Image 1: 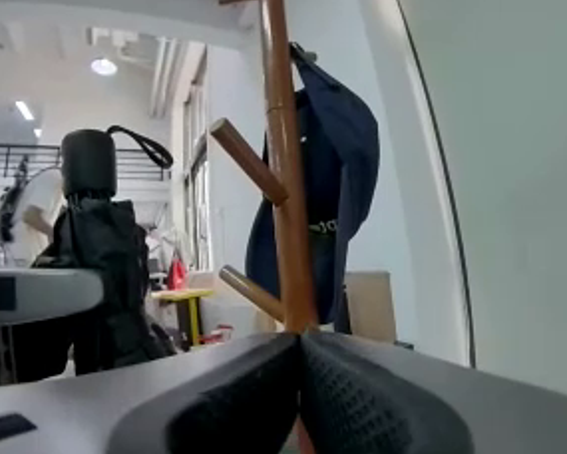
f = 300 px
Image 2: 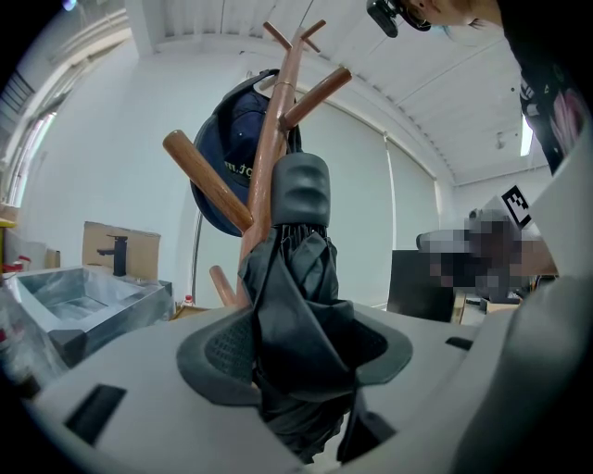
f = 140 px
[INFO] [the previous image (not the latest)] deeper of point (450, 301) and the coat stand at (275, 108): Point (450, 301)
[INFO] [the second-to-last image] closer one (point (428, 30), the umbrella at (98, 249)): The umbrella at (98, 249)
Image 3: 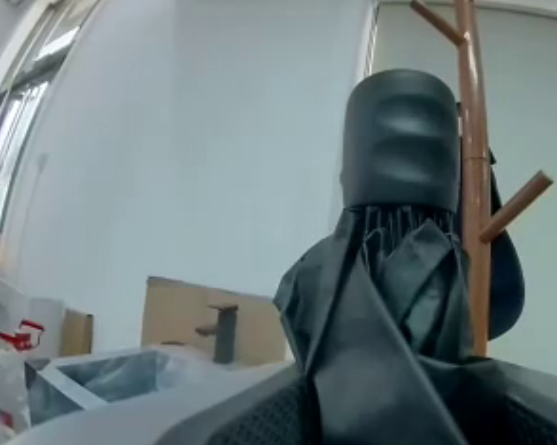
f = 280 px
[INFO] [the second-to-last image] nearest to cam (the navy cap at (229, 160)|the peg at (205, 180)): The peg
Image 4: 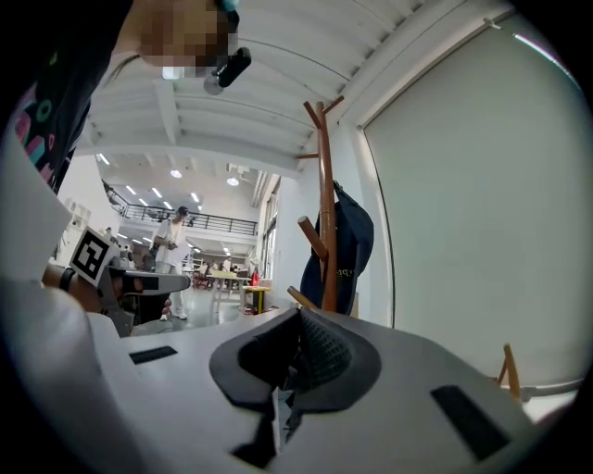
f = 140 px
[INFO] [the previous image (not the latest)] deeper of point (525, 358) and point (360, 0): Point (360, 0)
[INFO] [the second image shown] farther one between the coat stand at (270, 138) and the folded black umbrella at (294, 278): The coat stand
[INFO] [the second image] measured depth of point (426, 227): 178.9cm
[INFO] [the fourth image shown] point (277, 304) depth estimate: 202.1cm
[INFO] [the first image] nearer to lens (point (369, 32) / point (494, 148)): Point (494, 148)
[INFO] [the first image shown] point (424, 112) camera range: 97.4cm
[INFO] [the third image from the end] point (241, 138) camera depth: 16.1cm
